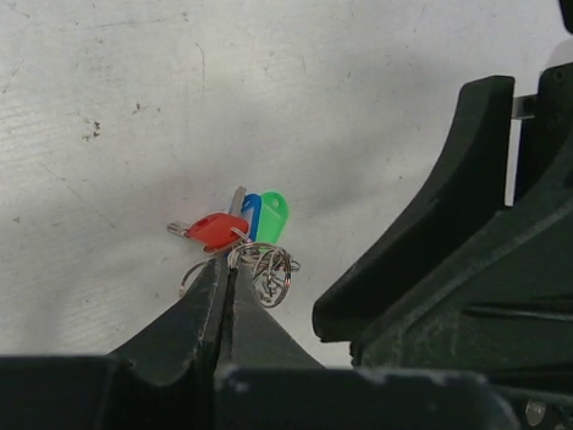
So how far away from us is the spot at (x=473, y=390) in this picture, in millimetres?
34 millimetres
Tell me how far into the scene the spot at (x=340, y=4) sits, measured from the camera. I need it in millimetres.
313 millimetres
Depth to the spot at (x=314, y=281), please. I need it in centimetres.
31.1 centimetres
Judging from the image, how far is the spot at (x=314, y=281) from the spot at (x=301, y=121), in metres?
0.101 metres
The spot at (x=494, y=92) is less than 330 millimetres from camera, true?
yes
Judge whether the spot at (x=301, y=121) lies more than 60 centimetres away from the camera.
no
